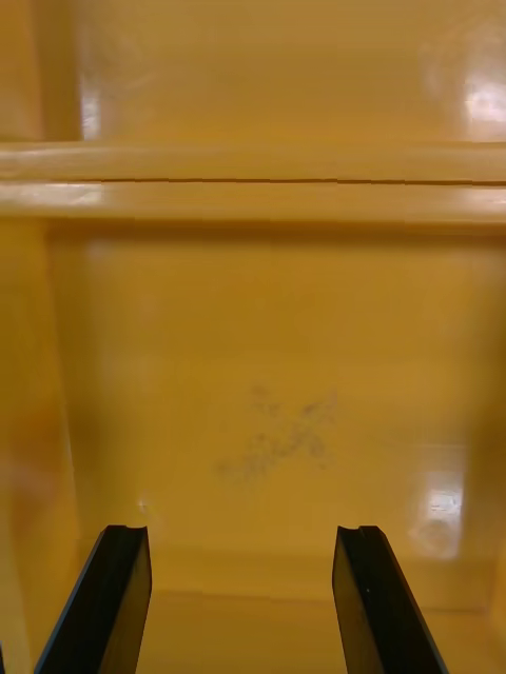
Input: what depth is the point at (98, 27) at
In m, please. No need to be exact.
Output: 0.22 m
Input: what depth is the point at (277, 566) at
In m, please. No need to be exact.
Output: 0.30 m
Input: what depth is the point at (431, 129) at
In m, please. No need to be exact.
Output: 0.22 m
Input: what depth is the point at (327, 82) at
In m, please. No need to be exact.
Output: 0.22 m
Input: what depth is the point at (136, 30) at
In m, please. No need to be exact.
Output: 0.22 m
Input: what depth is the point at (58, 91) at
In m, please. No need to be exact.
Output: 0.23 m
